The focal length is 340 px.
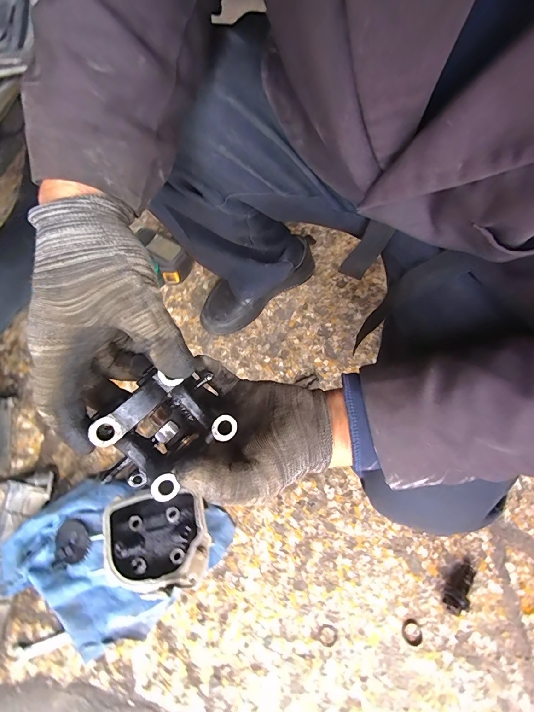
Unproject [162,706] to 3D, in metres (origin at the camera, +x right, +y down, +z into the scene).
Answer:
(-0.138, 0.462, 0.452)

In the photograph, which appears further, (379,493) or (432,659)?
(432,659)

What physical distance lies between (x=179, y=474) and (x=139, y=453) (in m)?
0.043

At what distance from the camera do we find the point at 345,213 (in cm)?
40.0

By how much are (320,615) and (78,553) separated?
14.33 inches

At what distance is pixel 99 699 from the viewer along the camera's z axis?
456 mm

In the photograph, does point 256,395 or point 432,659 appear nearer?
point 256,395

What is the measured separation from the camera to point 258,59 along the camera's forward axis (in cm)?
30.1

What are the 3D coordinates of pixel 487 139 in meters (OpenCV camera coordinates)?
(0.103, -0.101, 0.159)

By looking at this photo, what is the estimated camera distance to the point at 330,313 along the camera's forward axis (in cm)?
70.0

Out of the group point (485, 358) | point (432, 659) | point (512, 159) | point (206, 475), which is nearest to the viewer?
point (512, 159)

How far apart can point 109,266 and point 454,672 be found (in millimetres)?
663

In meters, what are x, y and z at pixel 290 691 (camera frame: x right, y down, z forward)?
(0.032, 0.450, 0.461)

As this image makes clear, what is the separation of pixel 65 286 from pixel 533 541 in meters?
0.731

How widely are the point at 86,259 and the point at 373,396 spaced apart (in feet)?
0.668

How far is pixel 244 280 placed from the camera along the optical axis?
1.848 ft

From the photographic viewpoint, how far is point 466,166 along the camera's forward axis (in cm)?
16.9

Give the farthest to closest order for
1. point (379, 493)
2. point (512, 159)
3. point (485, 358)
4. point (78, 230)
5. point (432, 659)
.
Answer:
point (432, 659) > point (379, 493) > point (485, 358) > point (78, 230) > point (512, 159)

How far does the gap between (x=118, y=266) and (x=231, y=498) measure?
14.9cm

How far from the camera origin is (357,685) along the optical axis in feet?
1.527

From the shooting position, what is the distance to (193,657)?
0.474m

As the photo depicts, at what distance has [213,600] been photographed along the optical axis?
1.640ft

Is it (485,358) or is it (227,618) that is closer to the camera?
(485,358)
